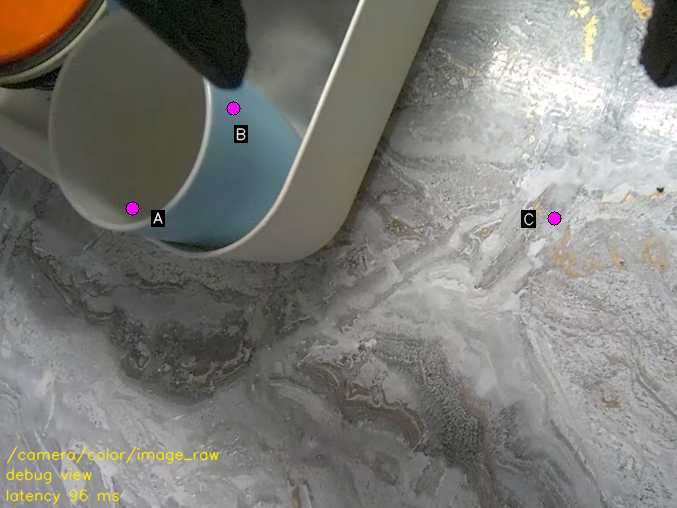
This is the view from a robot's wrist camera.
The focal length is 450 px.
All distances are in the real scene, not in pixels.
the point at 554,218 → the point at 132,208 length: 20 cm
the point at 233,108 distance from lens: 20 cm
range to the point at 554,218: 23 cm
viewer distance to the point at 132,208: 23 cm
